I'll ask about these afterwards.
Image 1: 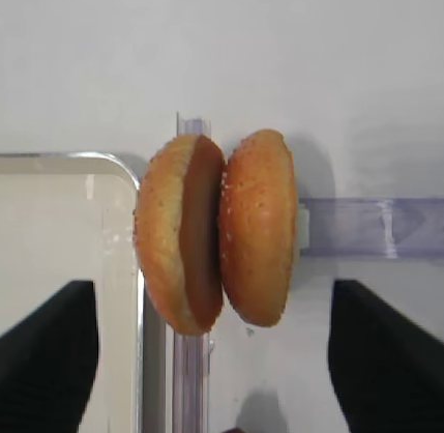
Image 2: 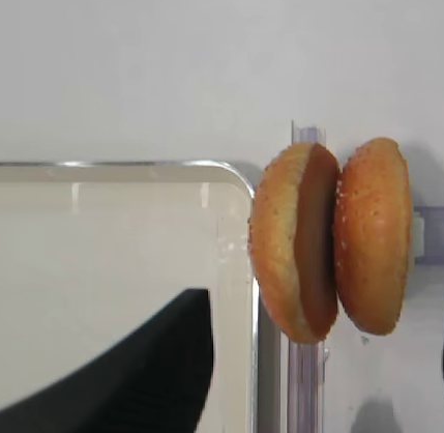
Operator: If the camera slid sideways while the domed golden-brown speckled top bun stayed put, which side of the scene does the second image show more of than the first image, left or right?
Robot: left
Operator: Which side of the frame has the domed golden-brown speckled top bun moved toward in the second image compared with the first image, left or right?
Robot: right
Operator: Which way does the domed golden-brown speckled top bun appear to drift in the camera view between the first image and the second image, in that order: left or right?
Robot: right
